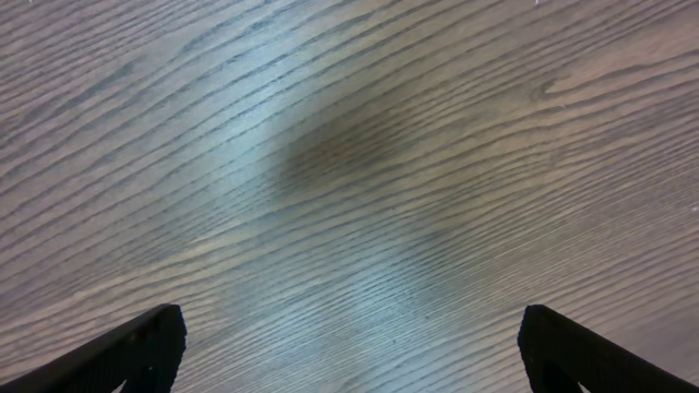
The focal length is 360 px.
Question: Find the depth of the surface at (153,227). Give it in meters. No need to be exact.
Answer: approximately 0.24 m

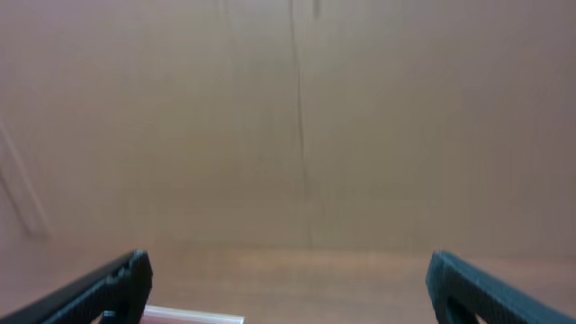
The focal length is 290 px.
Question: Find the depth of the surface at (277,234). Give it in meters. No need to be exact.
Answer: approximately 0.72 m

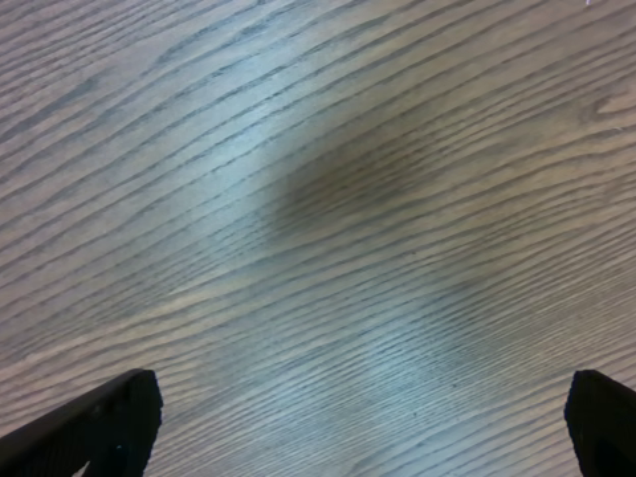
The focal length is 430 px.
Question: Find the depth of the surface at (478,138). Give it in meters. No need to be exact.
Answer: approximately 0.23 m

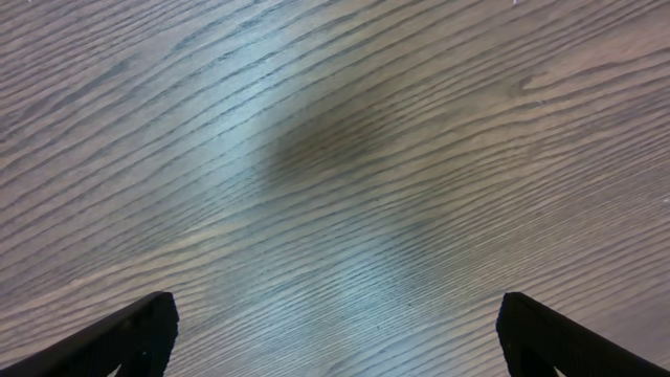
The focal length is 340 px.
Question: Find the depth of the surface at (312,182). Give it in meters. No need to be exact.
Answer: approximately 0.25 m

